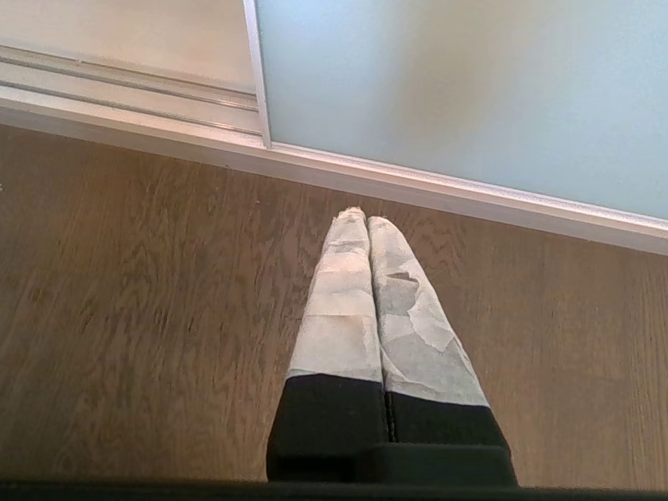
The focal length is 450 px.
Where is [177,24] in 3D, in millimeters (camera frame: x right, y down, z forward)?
(-255, -368, 724)

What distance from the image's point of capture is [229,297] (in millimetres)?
683

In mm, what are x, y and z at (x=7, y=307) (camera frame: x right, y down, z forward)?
(-483, 85, 646)

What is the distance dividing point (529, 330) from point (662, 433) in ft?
0.843

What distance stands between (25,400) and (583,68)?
0.792m

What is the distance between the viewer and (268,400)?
2.096 ft

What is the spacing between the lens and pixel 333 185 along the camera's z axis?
0.740 meters

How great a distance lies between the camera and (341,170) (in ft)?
2.247

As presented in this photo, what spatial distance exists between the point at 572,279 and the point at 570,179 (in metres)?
0.215

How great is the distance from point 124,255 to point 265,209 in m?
0.230

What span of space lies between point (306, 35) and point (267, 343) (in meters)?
0.423

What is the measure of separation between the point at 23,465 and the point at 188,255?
14.12 inches

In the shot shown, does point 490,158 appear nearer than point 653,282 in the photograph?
Yes

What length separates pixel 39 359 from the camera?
630 millimetres

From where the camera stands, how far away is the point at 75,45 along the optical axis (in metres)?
0.700

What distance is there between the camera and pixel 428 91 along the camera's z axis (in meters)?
0.497

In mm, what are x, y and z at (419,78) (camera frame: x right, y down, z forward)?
(91, -183, 482)

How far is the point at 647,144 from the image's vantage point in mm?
518

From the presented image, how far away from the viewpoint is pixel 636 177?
22.90 inches
